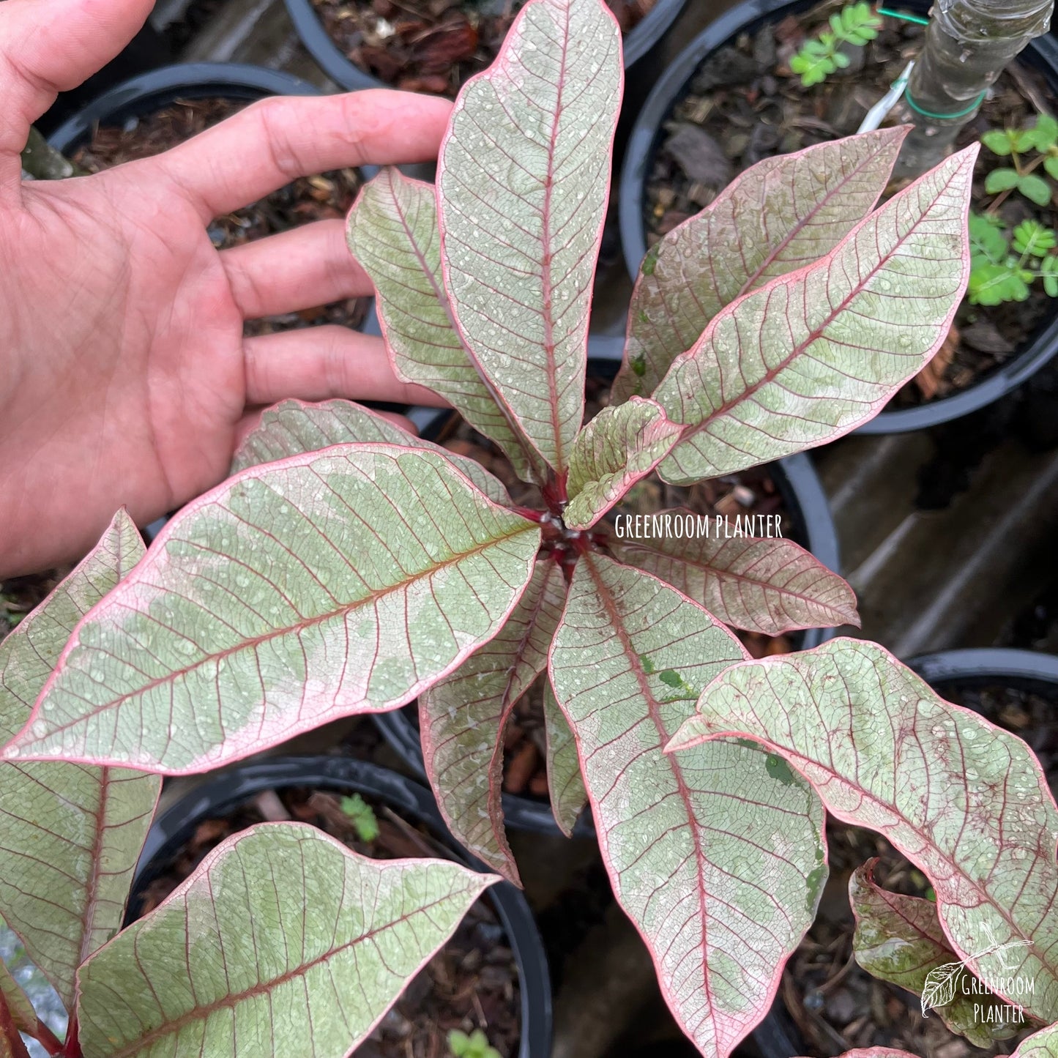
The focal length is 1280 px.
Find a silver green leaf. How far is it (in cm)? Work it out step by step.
Pixel: (285, 610)
Edge pixels: (5, 753), (509, 512)
Size in pixels = √((509 − 5)² + (753 − 512)²) = 559 px
Physical size ≈ 13.0 cm
Distance from the camera = focal length × physical size / size in pixels = 1280 × 13.0 / 559 = 29.8 cm
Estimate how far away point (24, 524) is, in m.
0.432
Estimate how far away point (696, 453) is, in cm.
35.1
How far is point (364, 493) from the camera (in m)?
0.312
